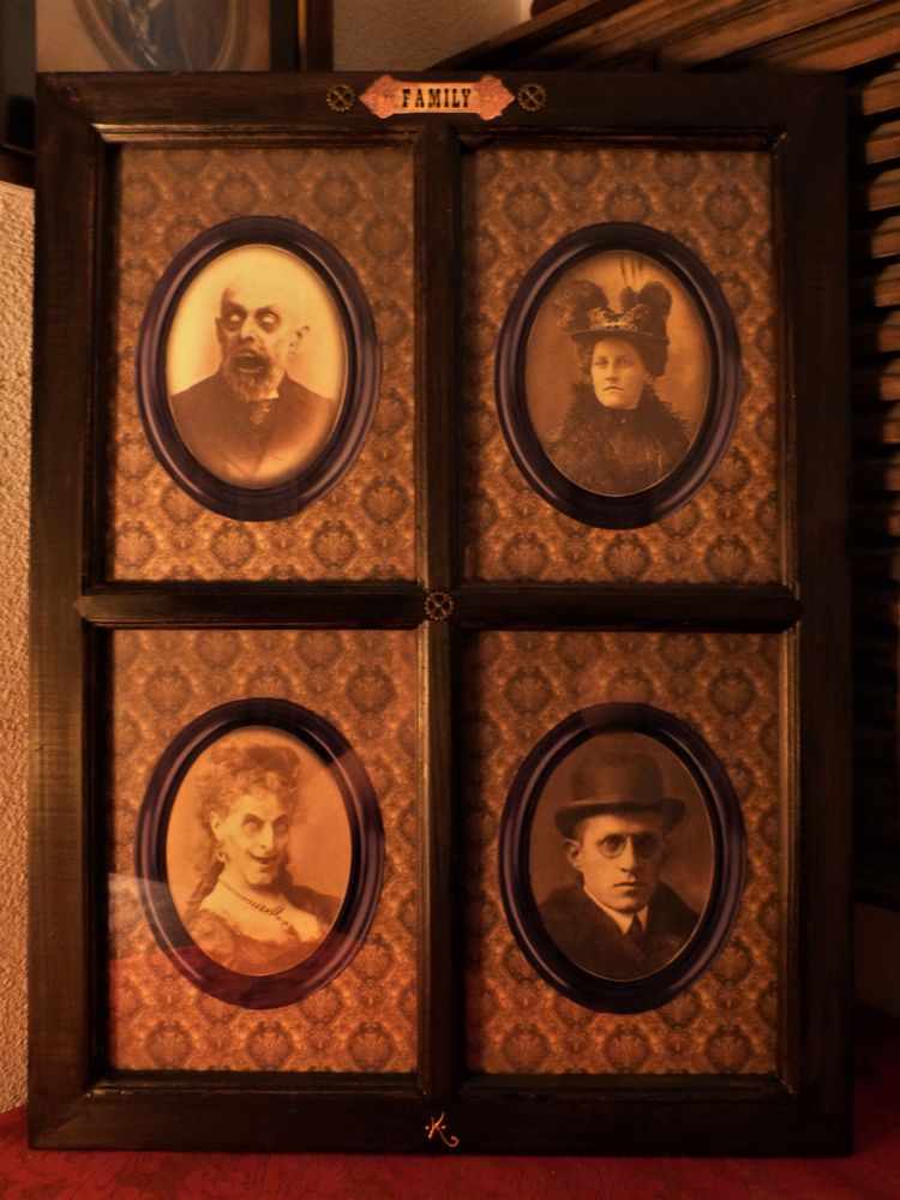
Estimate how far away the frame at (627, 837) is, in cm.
57.5
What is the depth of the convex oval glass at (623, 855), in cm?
57.5
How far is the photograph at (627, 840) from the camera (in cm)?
57.5
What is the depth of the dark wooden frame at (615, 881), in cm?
57.5
